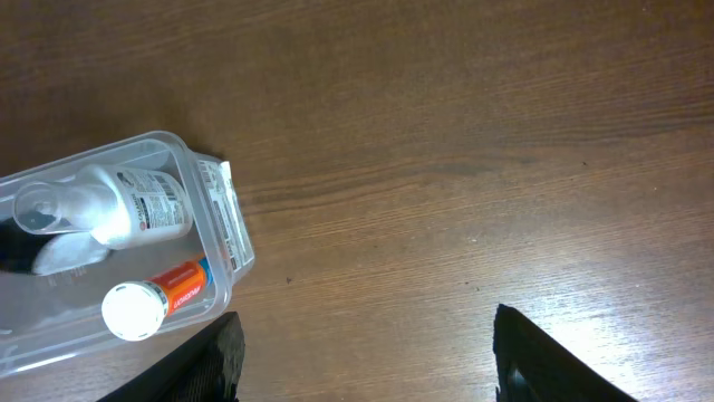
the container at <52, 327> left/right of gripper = Left
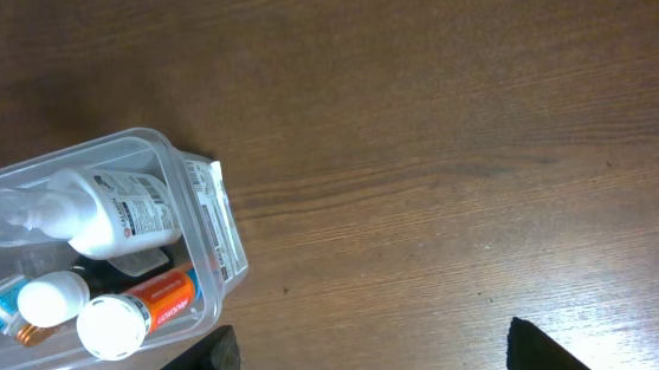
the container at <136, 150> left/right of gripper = Left
